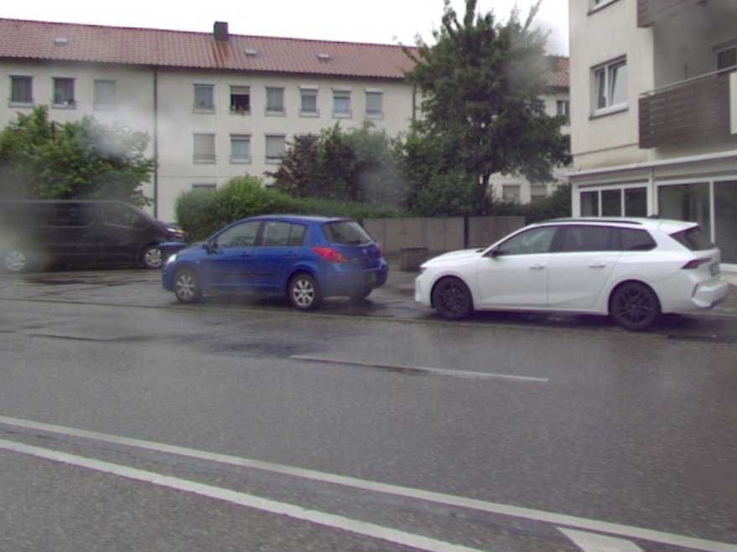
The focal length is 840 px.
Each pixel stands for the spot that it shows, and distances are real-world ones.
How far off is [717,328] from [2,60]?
40.6 metres

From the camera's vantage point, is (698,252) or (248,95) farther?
(248,95)

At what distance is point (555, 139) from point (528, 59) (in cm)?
313

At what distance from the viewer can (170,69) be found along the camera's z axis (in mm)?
44668

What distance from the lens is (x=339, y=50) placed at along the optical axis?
168 feet

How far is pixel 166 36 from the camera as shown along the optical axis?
49223mm

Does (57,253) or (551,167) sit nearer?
(57,253)

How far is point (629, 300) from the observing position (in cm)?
1076

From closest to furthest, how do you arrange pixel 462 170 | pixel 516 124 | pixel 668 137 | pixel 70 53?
pixel 668 137
pixel 462 170
pixel 516 124
pixel 70 53

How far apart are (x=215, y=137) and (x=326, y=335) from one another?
34.0 metres

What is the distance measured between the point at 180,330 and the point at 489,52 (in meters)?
20.3

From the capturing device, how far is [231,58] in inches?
1865

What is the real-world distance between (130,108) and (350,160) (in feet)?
67.2

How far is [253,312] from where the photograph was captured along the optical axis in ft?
47.0

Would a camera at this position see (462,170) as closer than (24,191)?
No

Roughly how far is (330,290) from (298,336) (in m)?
0.96

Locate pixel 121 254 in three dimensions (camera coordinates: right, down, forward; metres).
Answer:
(-6.76, -0.63, 24.26)

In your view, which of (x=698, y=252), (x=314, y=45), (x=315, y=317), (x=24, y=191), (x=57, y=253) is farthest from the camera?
(x=314, y=45)

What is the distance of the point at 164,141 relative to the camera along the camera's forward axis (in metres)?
45.3

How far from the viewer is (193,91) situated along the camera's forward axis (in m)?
45.5

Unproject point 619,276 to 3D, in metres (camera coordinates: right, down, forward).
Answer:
(3.28, 0.02, 10.71)

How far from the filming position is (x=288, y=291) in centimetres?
1416

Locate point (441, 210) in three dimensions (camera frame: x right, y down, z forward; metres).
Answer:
(2.49, -2.14, 28.15)
